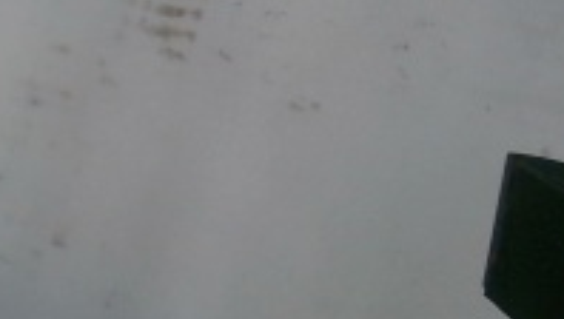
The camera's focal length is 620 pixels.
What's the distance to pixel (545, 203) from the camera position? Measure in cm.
around 8.9 cm

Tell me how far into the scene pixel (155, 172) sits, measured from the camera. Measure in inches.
around 12.6 in

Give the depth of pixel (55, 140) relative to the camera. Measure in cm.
around 31.4 cm

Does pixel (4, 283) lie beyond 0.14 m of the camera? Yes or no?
yes

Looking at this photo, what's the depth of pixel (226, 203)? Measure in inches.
around 12.7 in

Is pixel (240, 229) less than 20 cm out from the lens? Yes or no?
no

